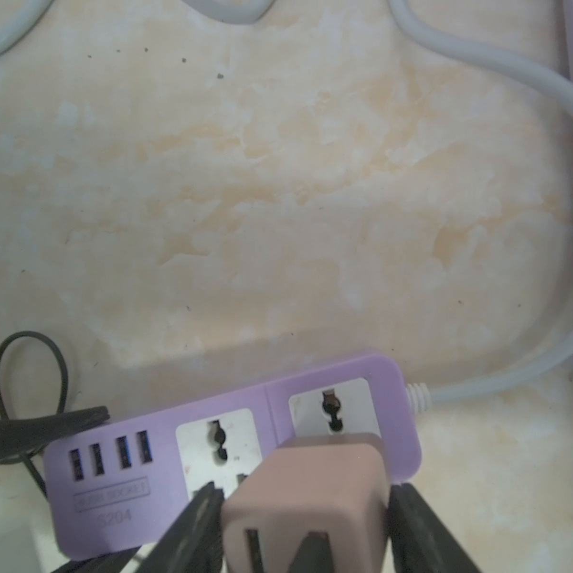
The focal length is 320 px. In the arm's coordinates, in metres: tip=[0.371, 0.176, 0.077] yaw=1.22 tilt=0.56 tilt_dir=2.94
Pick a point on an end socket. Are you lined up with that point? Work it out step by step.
End socket: at (332, 407)
Spot straight below the gripper: (308, 478)
Offset right in the picture ~ 0.006 m
Offset up in the picture ~ 0.013 m
Picture right, in the arm's axes = (cos(yaw), sin(yaw)) = (cos(1.22), sin(1.22)) = (0.344, 0.939)
Picture up, in the arm's axes = (-sin(yaw), cos(yaw)) = (-0.939, 0.344)
Move = offset right * picture right + offset up * picture up = 0.006 * (0.344, 0.939) + 0.013 * (-0.939, 0.344) = (-0.010, 0.010) m
Target = tip + move = (0.371, 0.176) + (-0.010, 0.010) = (0.361, 0.186) m
Distance to move = sqrt((-0.010)**2 + 0.010**2) = 0.014 m
Lined up (within 0.02 m)? 0.014 < 0.02, so yes
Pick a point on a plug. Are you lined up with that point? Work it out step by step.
Plug: at (314, 471)
Spot straight below the gripper: (308, 478)
Offset right in the picture ~ 0.002 m
Offset up in the picture ~ 0.005 m
Picture right, in the arm's axes = (cos(yaw), sin(yaw)) = (cos(1.22), sin(1.22)) = (0.344, 0.939)
Picture up, in the arm's axes = (-sin(yaw), cos(yaw)) = (-0.939, 0.344)
Move = offset right * picture right + offset up * picture up = 0.002 * (0.344, 0.939) + 0.005 * (-0.939, 0.344) = (-0.004, 0.004) m
Target = tip + move = (0.371, 0.176) + (-0.004, 0.004) = (0.367, 0.180) m
Distance to move = sqrt((-0.004)**2 + 0.004**2) = 0.006 m
Lined up (within 0.02 m)? 0.006 < 0.02, so yes
